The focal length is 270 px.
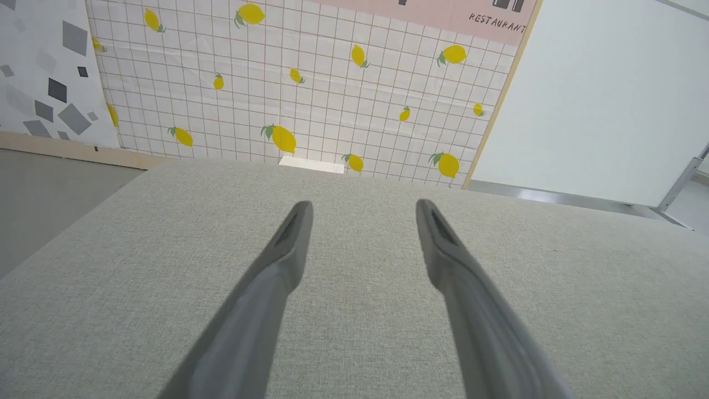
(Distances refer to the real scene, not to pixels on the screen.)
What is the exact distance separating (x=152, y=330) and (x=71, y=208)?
952 millimetres

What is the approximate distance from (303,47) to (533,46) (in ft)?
2.680

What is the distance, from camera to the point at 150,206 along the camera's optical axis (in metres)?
0.325

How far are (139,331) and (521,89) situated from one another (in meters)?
1.268

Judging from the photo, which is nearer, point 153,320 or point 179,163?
point 153,320

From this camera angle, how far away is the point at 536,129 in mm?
1120

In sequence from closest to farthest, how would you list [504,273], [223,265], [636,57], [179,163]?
[223,265]
[504,273]
[179,163]
[636,57]

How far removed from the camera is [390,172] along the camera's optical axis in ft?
3.287

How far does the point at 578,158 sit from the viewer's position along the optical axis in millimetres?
1197

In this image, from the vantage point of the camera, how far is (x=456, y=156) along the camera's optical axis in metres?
0.981

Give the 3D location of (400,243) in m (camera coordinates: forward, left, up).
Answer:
(0.319, -0.055, -0.063)

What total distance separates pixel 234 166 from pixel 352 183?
194 mm

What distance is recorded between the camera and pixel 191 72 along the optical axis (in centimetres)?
83.2

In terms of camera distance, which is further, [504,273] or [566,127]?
[566,127]

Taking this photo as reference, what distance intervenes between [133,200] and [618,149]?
1.706 m

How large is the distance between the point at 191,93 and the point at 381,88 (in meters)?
0.611

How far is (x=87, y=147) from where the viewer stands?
0.960m

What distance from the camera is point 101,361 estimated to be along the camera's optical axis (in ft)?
0.577

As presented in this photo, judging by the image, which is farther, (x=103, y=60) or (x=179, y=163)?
(x=103, y=60)

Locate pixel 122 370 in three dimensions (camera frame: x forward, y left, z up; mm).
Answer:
(174, 156, -122)

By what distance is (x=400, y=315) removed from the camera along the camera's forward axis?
0.779 ft

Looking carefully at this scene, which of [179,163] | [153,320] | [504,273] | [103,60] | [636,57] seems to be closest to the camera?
[153,320]

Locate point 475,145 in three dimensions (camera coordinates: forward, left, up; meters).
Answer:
(0.961, -0.433, 0.158)
